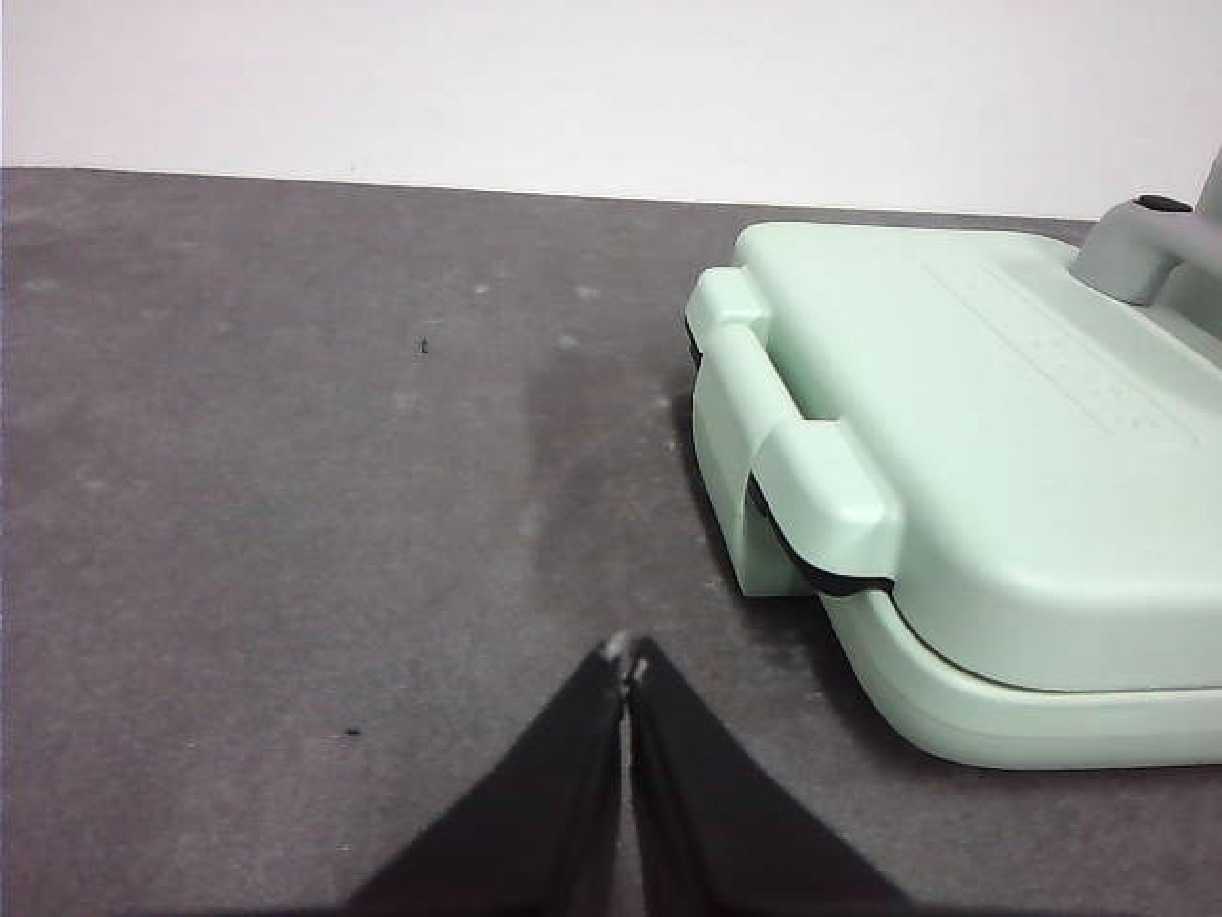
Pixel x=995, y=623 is 7.2 centimeters above the table.
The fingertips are 11.6 centimeters off the table.
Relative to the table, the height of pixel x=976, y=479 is 8.8 centimeters.
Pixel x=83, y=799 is 0.0 centimeters above the table.
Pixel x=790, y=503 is 6.9 centimeters above the table.
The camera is 20.9 centimeters above the table.
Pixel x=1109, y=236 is 11.1 centimeters above the table.
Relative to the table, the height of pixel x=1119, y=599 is 8.2 centimeters.
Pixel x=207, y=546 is 0.0 centimeters above the table.
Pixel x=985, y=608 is 7.5 centimeters above the table.
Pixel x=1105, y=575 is 8.5 centimeters above the table.
